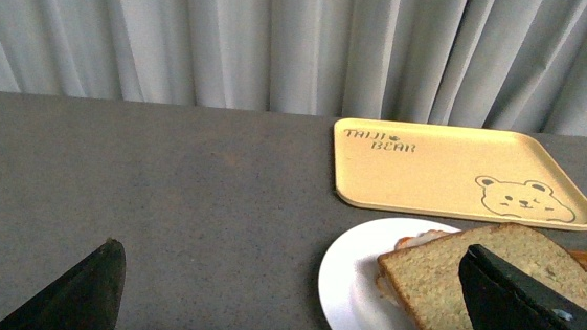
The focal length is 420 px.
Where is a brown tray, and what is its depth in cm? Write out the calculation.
Location: (476, 174)
Edge pixels: (335, 159), (574, 184)
Size in pixels = √((574 − 335)² + (184 − 159)²) = 240 px
True size ≈ 31.2 cm
Distance = focal length × true size ÷ size in pixels = 420 × 31.2 ÷ 240 = 54.6 cm
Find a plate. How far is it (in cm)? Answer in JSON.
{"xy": [374, 329], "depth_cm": 35.4}
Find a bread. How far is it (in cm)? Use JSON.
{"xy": [423, 273], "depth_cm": 35.1}
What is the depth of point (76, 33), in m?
0.698
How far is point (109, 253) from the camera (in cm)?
9.3
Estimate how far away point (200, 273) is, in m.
0.410
